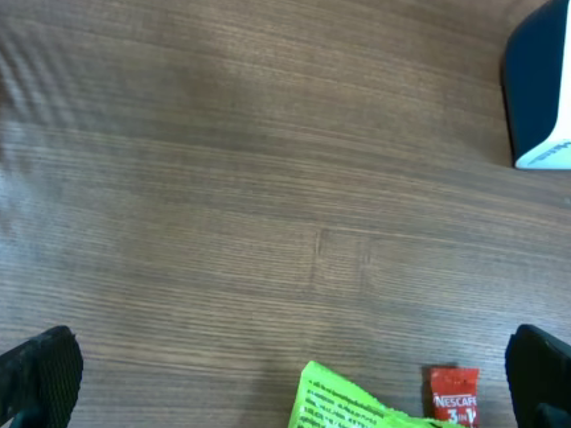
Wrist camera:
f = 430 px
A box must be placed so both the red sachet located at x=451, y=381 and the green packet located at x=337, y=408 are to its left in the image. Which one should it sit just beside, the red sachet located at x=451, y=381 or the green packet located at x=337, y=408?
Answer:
the red sachet
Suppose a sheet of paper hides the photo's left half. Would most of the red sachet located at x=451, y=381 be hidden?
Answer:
no
